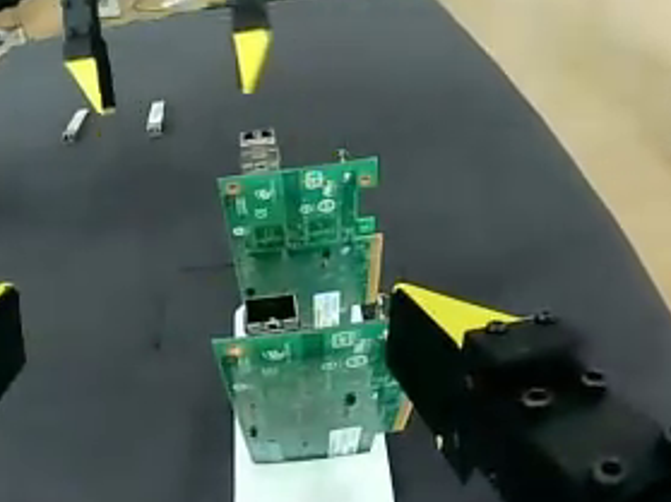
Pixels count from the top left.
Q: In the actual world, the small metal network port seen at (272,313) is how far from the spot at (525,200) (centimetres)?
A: 29.6
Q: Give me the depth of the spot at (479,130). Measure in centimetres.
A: 45.0
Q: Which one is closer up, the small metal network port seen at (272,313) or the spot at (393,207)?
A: small metal network port seen at (272,313)
